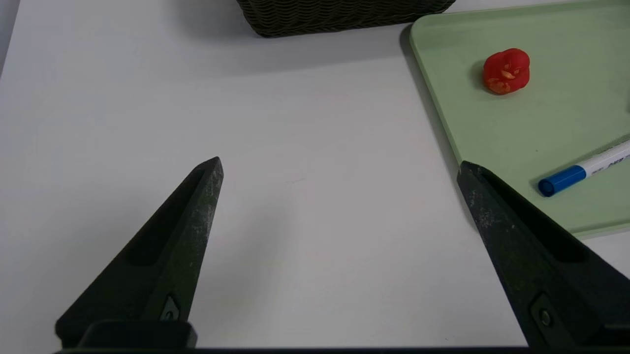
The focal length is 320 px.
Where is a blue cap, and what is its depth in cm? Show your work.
Position in the image: (569, 176)
Opposite edges: (539, 191), (583, 169)
Size in pixels = sqrt((583 - 539)**2 + (191 - 169)**2) = 49 px
Actual size ~ 4.2 cm
Depth = focal length * actual size / size in pixels = 320 * 4.2 / 49 = 27.4 cm
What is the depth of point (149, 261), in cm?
7.4
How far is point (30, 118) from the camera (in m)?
0.301
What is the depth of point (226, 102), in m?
0.318
